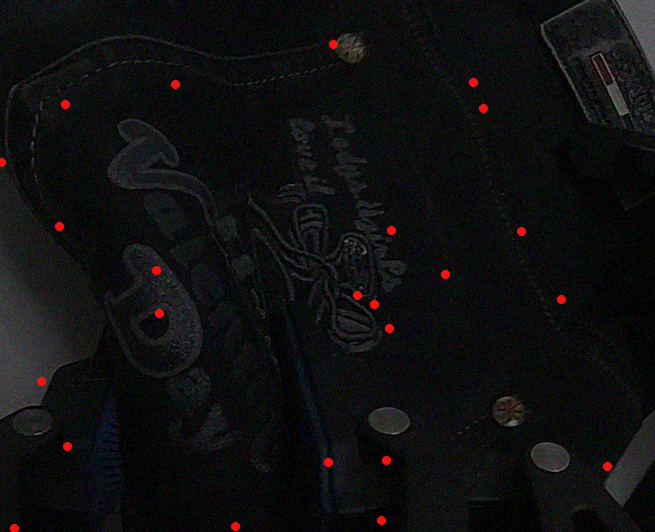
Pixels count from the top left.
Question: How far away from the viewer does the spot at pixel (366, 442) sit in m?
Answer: 0.082m.

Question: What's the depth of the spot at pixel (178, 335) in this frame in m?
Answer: 0.093m.

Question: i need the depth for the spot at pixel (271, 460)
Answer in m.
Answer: 0.098m.

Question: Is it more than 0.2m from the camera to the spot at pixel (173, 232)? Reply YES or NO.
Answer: NO.

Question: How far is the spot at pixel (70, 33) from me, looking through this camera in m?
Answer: 0.103m.

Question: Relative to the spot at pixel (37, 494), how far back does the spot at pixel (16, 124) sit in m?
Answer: 0.032m.

